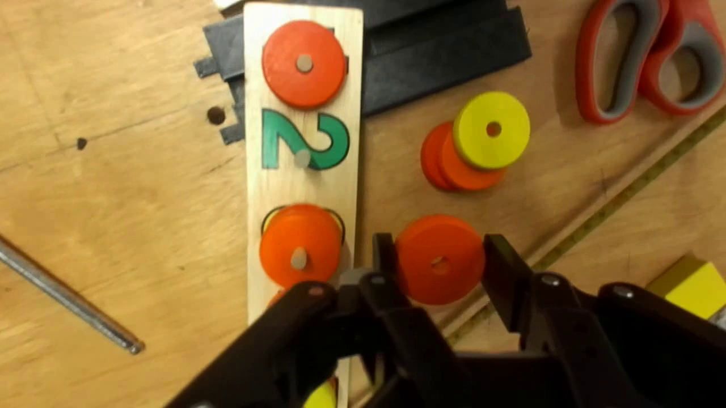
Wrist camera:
In this image, the depth of the surface at (232, 154) is roughly 22.1 centimeters.
The direct distance between the yellow disc @ (492, 130) and the tape measure strip @ (612, 210) works out to 9.4 centimeters.
The depth of the yellow disc @ (492, 130) is 20.2 centimeters.
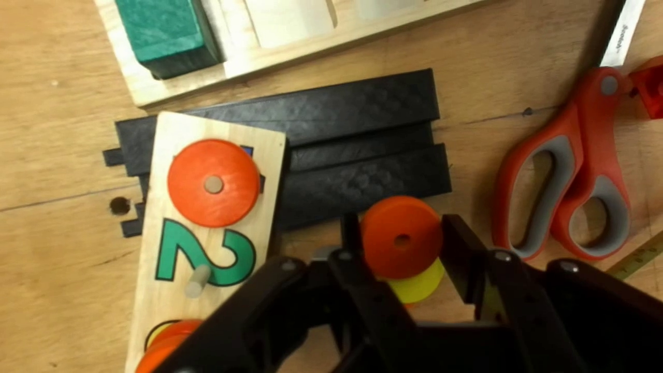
In this image, the depth of the orange disc @ (401, 220) is roughly 15.8 centimeters.
The direct distance between the orange disc @ (401, 220) and the surface at (60, 321) works out to 17.1 centimeters.
The depth of the yellow disc @ (417, 288) is 17.7 centimeters.
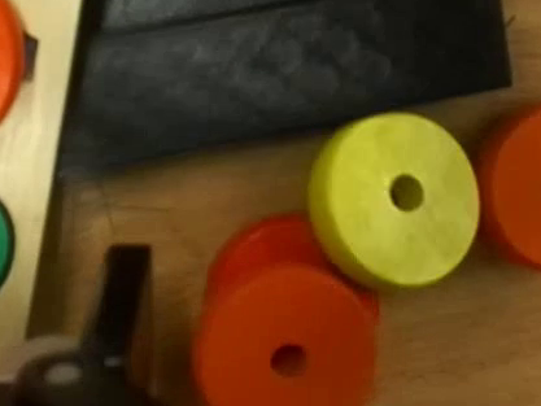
In this image, the depth of the yellow disc @ (393, 203) is roughly 19.0 centimeters.
The direct distance between the surface at (209, 261) and the yellow disc @ (393, 203) works out to 4.1 centimeters.
The depth of the surface at (96, 388) is 11.3 centimeters.
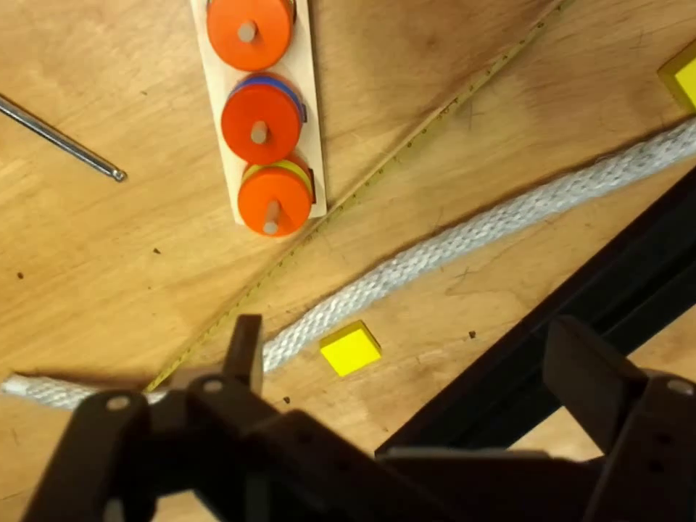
In this image, the depth of the surface at (404, 106) is roughly 29.0 centimeters.
The direct distance between the surface at (32, 362) and the surface at (437, 92) works out to 32.1 centimeters.
The depth of the wooden block @ (291, 64) is 25.6 centimeters.
